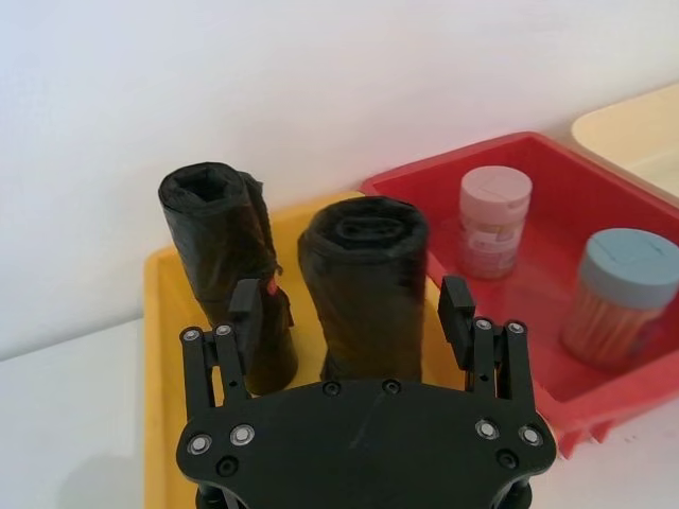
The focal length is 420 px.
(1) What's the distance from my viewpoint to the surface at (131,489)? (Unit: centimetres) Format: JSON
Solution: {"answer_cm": 25.0}
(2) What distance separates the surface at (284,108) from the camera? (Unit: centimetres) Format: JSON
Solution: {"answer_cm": 32.1}
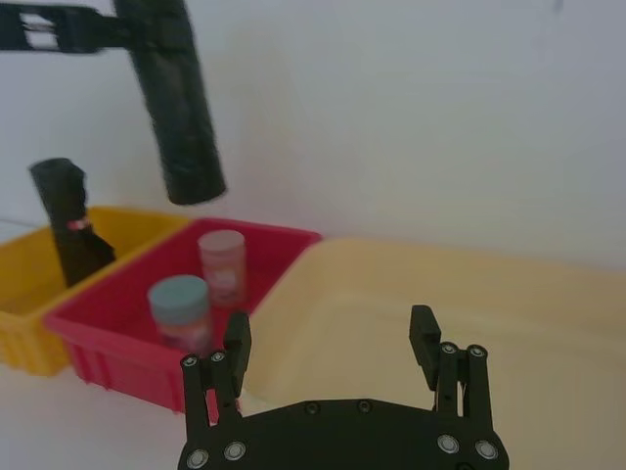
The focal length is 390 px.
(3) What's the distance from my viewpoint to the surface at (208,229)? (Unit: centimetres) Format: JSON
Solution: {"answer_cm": 51.3}
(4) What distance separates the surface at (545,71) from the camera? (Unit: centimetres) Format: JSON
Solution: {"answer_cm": 32.7}
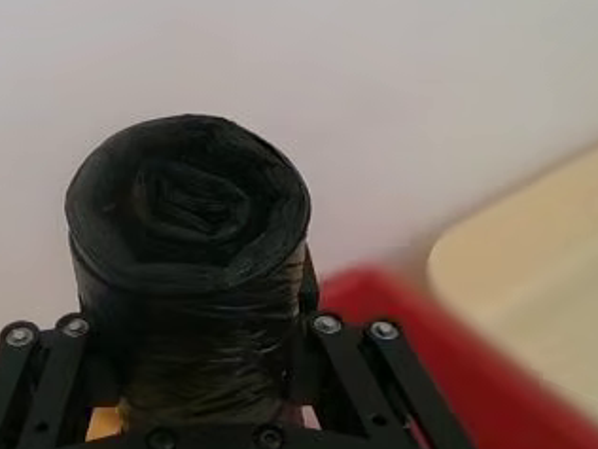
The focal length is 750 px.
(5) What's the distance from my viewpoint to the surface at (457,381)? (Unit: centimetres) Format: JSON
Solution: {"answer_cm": 40.4}
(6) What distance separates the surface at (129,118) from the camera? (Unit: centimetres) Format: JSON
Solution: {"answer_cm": 32.8}
